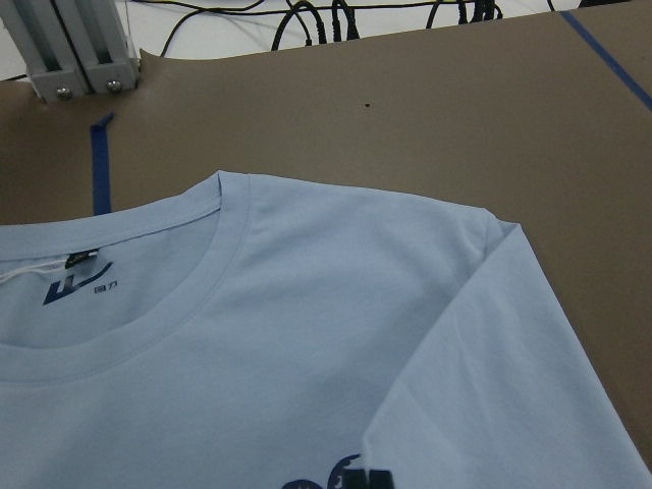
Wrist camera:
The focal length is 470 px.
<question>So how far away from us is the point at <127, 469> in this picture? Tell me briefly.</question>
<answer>Maybe 8.1 inches.</answer>
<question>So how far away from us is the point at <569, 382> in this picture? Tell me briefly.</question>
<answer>Maybe 9.3 inches.</answer>
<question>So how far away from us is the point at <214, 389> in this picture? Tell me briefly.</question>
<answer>Maybe 8.9 inches.</answer>
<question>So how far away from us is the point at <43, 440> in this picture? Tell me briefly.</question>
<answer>Maybe 8.2 inches.</answer>
